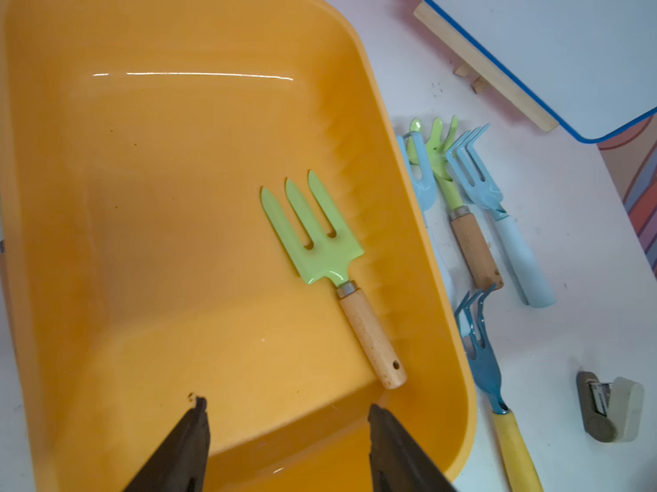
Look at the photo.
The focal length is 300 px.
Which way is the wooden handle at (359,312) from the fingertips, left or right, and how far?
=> right: 2.4in
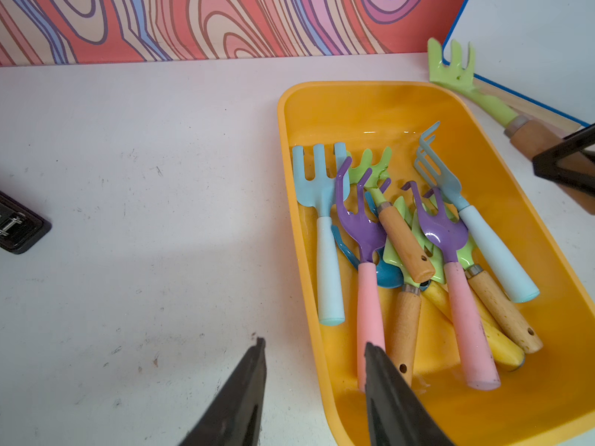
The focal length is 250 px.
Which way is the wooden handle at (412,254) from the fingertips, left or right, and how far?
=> right: 3.8in
